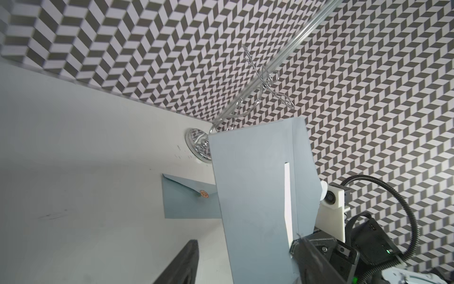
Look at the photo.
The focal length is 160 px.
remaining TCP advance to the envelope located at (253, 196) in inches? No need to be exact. 3
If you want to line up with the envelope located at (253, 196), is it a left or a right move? right
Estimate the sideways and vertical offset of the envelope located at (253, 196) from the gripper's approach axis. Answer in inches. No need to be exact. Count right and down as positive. [1, 1]
